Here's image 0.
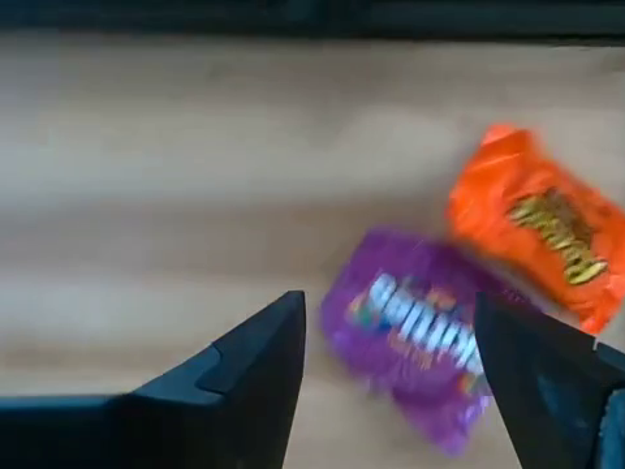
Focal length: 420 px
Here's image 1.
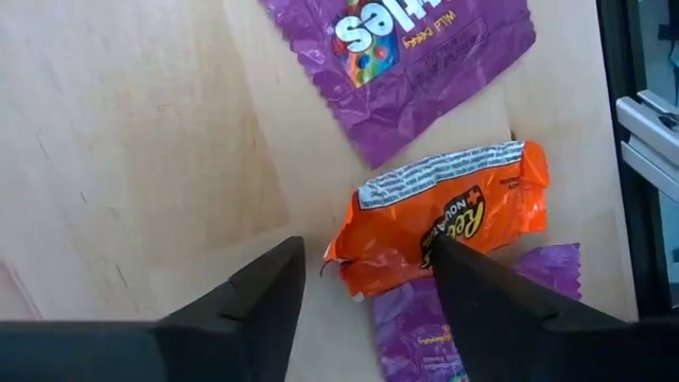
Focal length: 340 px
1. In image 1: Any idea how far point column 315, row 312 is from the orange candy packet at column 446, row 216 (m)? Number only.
0.054
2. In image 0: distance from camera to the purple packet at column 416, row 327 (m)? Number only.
0.167
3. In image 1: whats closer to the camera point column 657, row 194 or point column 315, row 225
point column 315, row 225
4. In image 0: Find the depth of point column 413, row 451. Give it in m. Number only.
0.179
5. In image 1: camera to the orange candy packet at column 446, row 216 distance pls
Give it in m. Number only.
0.107
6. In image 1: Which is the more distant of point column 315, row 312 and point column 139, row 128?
point column 315, row 312
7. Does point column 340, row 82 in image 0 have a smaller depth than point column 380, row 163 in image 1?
No
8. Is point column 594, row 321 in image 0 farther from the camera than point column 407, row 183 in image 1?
Yes
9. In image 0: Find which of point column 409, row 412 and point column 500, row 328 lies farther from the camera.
point column 409, row 412
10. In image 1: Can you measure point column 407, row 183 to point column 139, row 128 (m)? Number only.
0.078
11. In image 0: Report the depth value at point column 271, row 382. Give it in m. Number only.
0.076
